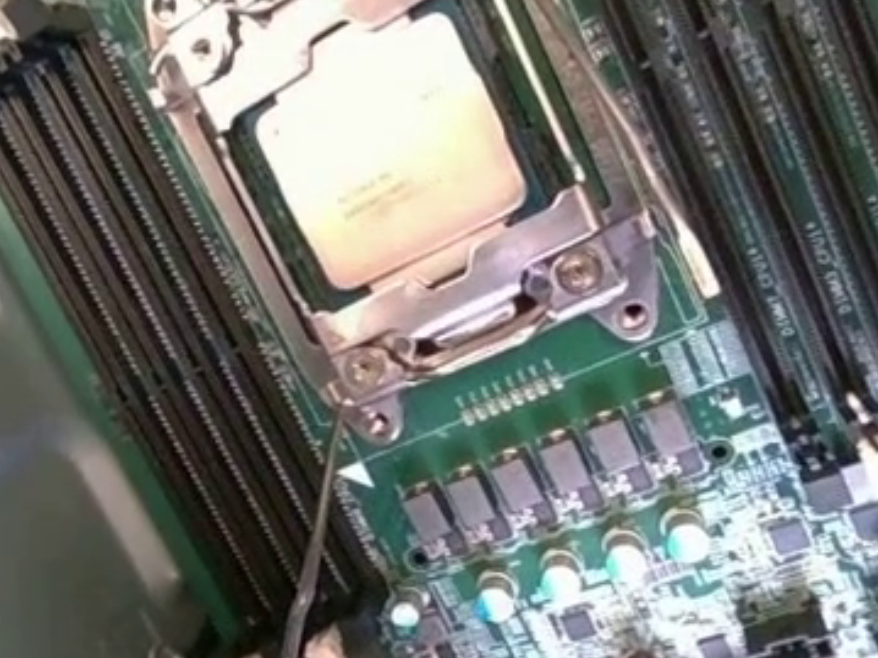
1. Let me know the depth of the cpu. I need it in cm. Answer in a sentence.
The camera depth at the cpu is 18.1 cm.
2. For a two-finger grasp, how wide is the cpu, in cm? Answer in a sentence.
The true width of the cpu is 4.3 cm.
3. What distance separates the thin socket lever near [314, 554] from the cpu near [387, 147], in cm? Answer in a sentence.
Going straight from the thin socket lever to the cpu covers 8.8 cm.
4. Report the depth value at the thin socket lever. I need it in cm. Answer in a sentence.
In camera coordinates, the thin socket lever has a depth of 21.5 cm.
